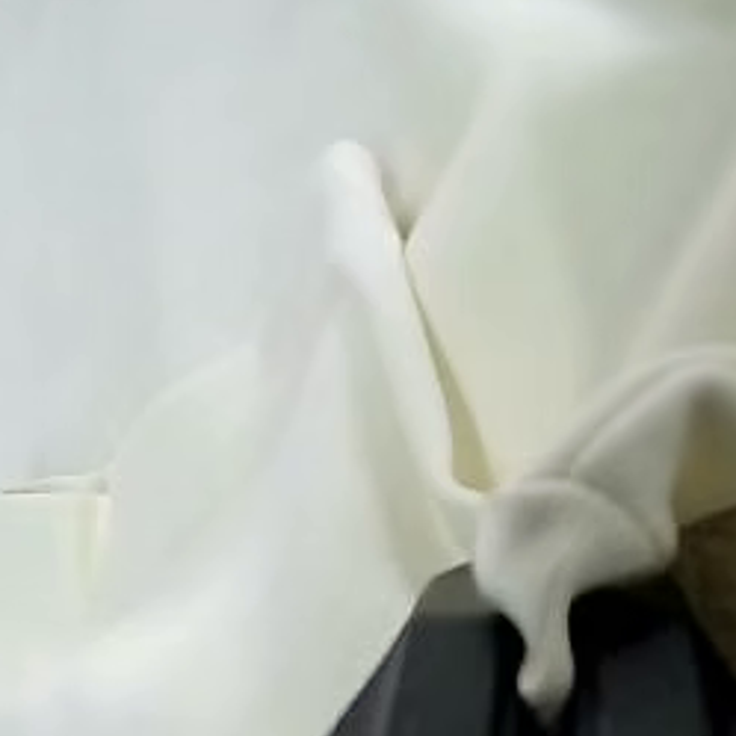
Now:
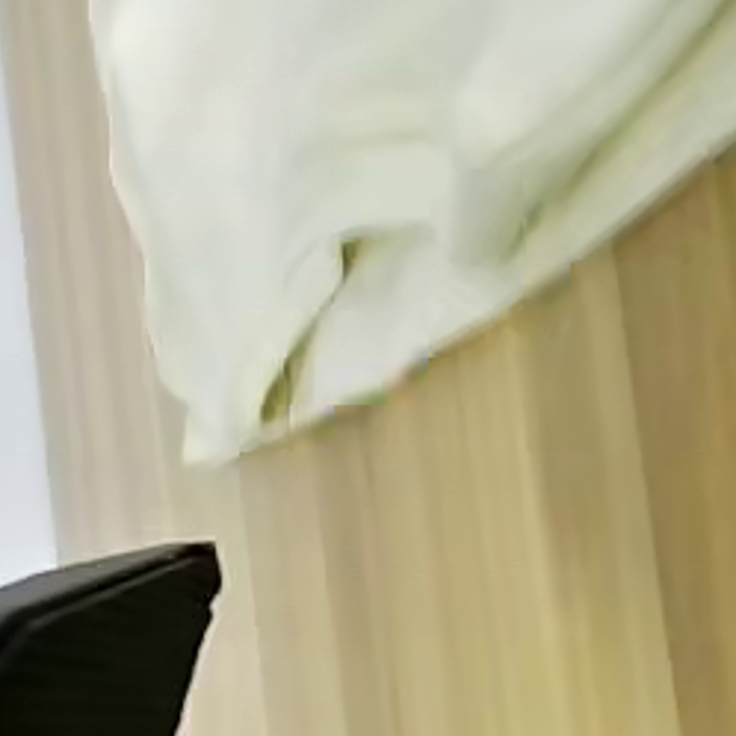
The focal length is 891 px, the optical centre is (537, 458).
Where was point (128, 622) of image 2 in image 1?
on the gripper
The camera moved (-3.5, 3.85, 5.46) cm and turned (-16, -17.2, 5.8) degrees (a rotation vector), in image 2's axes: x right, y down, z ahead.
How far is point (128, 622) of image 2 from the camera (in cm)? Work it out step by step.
Same point in image 1: it moves with the camera, so can't triangulate
Depth by eye ≈ 7.9 cm
